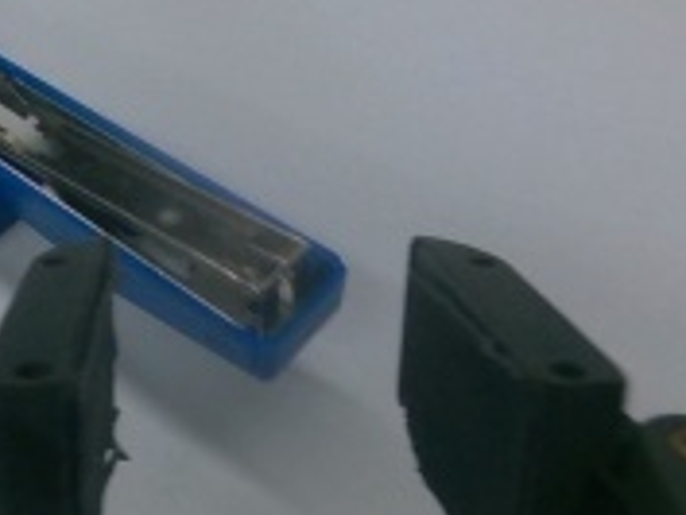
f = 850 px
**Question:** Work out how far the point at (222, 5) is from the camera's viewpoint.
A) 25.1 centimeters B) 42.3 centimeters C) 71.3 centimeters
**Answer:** A

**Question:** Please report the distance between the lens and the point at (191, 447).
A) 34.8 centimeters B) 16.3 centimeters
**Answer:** B

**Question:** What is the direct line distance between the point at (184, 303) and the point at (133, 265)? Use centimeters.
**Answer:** 1.3 centimeters

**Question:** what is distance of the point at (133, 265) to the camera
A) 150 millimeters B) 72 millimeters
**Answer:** A

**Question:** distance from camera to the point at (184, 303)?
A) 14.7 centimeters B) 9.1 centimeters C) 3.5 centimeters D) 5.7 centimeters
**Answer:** A

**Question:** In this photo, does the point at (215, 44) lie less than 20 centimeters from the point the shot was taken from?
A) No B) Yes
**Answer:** A

